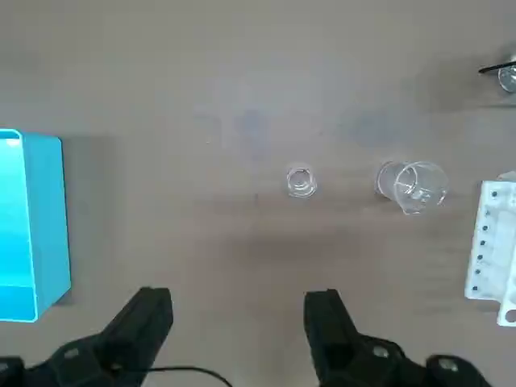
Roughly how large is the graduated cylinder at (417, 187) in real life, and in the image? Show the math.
Real span ≈ 12.7 cm
Endpoints: (376, 187), (447, 187)
Apparent span = 447 - 376 = 71 px
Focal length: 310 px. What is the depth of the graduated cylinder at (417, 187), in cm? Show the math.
Distance = focal length * real span / apparent span = 310 * 12.7 / 71 = 55.5 cm
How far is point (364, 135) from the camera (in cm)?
54.5
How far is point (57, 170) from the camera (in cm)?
56.5
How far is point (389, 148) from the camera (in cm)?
54.6
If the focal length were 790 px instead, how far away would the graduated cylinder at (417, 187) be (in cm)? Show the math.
Distance = focal length * real span / apparent span = 790 * 12.7 / 71 = 141.3 cm
